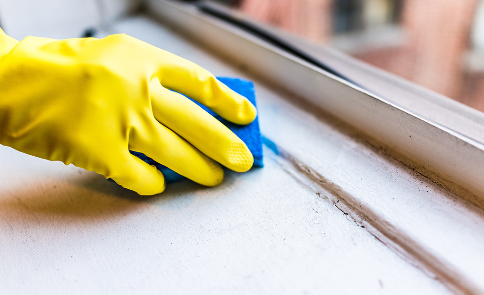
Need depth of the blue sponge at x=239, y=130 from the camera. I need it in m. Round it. 0.27 metres.
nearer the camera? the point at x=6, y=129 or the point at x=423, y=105 Closer: the point at x=6, y=129
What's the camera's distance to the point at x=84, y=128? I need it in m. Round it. Around 0.23 metres.
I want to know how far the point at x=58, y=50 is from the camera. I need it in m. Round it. The camera is 0.24 metres from the point at x=58, y=50.
